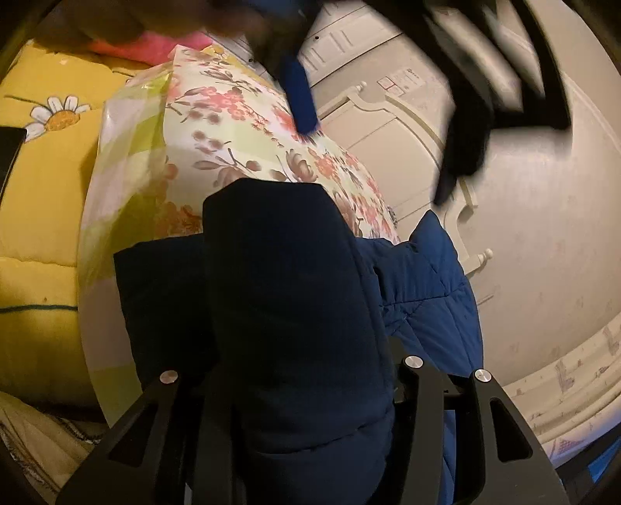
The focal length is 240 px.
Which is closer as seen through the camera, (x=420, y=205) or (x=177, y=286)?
(x=177, y=286)

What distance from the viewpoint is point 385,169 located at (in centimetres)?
131.3

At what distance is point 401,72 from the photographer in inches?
51.81

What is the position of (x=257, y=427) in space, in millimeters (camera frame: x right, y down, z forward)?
(-15, 45, 51)

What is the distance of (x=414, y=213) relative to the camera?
3.960 feet

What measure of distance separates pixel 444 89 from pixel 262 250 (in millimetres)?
1817

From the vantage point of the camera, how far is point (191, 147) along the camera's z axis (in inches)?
6.67

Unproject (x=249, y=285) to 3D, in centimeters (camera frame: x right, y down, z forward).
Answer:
(-1.7, 0.8, 6.2)

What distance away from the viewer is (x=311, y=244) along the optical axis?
0.218 ft

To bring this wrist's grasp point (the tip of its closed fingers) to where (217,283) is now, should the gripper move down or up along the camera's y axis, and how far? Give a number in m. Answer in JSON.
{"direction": "up", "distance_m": 0.029}

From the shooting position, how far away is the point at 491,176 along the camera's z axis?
1009 millimetres

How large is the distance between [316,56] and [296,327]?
2069 millimetres

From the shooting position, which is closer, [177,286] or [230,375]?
[230,375]

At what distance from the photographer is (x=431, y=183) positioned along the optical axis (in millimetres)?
1163

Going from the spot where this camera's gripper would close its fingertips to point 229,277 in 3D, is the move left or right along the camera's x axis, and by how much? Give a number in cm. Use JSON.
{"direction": "left", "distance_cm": 2.4}

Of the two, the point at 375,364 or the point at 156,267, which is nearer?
the point at 375,364

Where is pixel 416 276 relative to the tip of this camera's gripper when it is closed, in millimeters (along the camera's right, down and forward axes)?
(75, -22, 33)

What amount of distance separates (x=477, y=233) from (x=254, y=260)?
1330mm

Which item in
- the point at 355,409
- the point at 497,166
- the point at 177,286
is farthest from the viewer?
the point at 497,166

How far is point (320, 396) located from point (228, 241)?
0.050 meters

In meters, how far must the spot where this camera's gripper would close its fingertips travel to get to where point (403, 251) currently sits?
0.092

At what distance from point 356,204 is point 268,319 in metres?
0.365

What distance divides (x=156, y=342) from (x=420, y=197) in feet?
4.393

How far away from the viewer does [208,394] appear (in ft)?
0.198

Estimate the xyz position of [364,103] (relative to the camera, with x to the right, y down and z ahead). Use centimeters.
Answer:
(36.7, -107.6, 140.9)

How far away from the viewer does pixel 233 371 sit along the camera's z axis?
2.36 inches

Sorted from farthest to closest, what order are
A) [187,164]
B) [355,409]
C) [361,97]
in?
[361,97]
[187,164]
[355,409]
